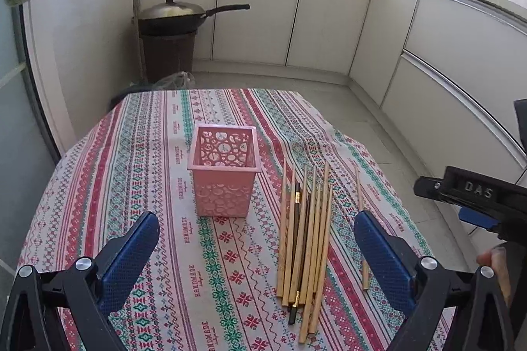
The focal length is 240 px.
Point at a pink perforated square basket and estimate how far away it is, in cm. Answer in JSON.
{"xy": [223, 180], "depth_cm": 25.8}
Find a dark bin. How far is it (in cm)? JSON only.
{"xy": [168, 52], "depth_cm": 88.0}
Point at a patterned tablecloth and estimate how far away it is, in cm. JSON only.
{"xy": [164, 286], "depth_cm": 22.3}
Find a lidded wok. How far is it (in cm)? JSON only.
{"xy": [176, 13], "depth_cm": 76.7}
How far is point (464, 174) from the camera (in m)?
0.124
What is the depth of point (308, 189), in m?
0.372
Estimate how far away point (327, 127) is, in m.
0.507
